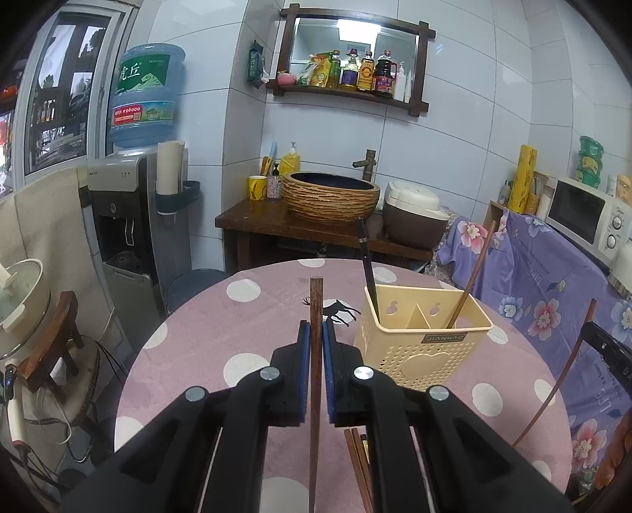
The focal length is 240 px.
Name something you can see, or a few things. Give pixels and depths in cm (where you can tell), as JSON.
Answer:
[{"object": "dark wooden counter", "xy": [256, 221], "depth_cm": 83.1}, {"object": "cream perforated utensil holder", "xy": [414, 351], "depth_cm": 21.2}, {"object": "brown wooden chopstick", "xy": [315, 399]}, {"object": "water dispenser", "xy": [130, 221]}, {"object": "black chopstick", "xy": [365, 260], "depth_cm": 23.9}, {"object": "pink dotted table", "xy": [221, 324], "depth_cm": 37.9}]

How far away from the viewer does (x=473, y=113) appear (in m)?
0.880

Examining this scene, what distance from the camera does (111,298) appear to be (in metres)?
0.793

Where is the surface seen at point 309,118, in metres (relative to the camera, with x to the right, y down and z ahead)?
(-0.035, -0.714, 1.030)

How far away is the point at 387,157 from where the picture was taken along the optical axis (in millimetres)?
1078

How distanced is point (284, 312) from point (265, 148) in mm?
989

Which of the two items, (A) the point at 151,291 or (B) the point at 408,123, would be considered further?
(B) the point at 408,123

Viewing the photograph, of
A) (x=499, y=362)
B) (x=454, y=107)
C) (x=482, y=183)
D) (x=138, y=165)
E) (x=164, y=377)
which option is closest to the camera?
(x=164, y=377)

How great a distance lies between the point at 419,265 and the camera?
837mm

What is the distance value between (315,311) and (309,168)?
1150 mm

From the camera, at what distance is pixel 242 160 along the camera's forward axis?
0.940 metres

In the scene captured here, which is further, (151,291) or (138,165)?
(151,291)

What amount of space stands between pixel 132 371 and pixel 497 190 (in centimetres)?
163.4

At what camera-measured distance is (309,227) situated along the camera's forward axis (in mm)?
824

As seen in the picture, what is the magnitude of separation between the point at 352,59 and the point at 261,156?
678 mm

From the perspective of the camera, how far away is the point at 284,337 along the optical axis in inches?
14.82

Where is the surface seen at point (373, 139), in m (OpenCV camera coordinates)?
(0.279, -0.613, 1.046)

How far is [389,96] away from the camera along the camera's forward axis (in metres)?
0.851
